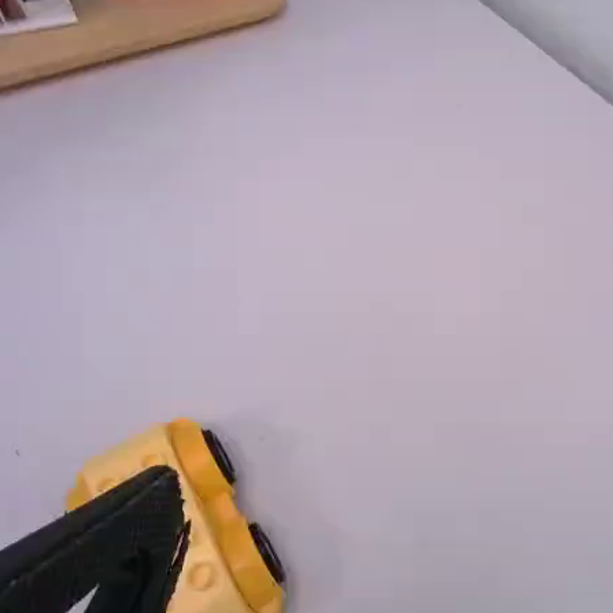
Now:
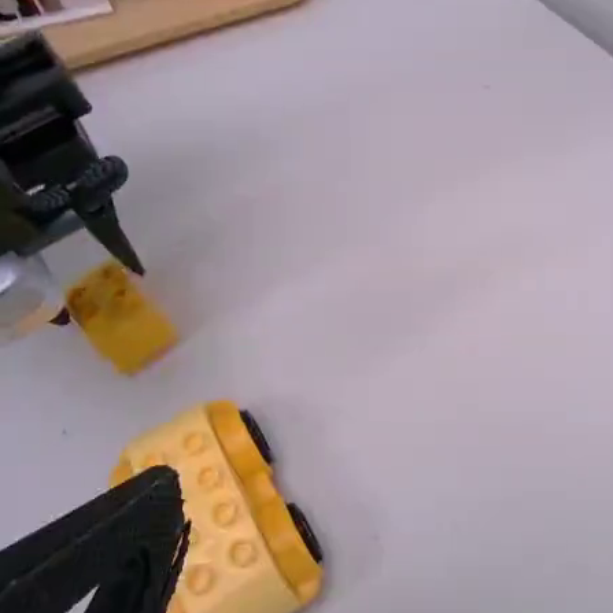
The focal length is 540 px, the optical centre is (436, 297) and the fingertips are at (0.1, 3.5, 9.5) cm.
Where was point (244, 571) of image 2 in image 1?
[204, 593]
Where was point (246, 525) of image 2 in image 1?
[206, 546]
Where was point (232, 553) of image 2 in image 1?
[191, 576]
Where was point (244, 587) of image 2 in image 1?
[204, 610]
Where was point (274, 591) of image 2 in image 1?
out of view
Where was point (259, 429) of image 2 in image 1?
[222, 449]
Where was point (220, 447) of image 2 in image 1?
[180, 468]
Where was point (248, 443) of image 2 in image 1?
[210, 463]
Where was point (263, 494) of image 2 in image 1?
[225, 515]
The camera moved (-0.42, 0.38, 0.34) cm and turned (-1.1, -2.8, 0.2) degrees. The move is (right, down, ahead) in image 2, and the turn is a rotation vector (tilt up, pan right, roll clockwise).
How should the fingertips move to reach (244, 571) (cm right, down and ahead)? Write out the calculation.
Same point in image 1: (204, 593)
Lens distortion: small
Corrected for the turn = (204, 593) rotated by (1.1, 2.8, -0.2) degrees = (238, 575)
Shift in x = 238 − 244 = -6 px, too small to triangulate
Estimated depth ≈ 19.6 cm
Right of the camera ≈ -7.0 cm
Down from the camera ≈ 10.1 cm
From the fingertips = (right, down, depth) − fingertips = (-7.0, 10.1, 19.6) − (0.1, 3.5, 9.5) = (-7.1, 6.6, 10.1) cm
Would the fingertips close on that exact spot? no
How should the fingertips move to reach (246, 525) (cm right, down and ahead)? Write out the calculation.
Same point in image 1: (206, 546)
Lens distortion: small
Corrected for the turn = (206, 546) rotated by (1.1, 2.8, -0.2) degrees = (239, 530)
Shift in x = 239 − 246 = -7 px, too small to triangulate
Estimated depth ≈ 20.3 cm
Right of the camera = (x − centre x) × depth / focal length = (246 − 436) × 20.3 / 540 = -7.1 cm
Down from the camera = (y − centre y) × depth / focal length = (525 − 297) × 20.3 / 540 = 8.6 cm
From the fingertips = (right, down, depth) − fingertips = (-7.1, 8.6, 20.3) − (0.1, 3.5, 9.5) = (-7.2, 5.1, 10.8) cm
Would the fingertips close on that exact spot? no
